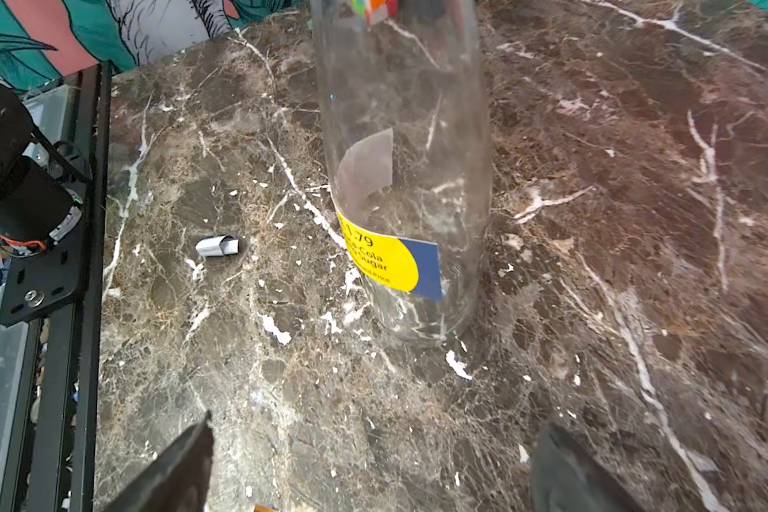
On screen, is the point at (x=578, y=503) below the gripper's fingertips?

yes

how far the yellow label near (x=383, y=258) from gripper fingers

approximately 10 cm

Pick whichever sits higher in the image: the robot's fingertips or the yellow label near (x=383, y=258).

the yellow label near (x=383, y=258)

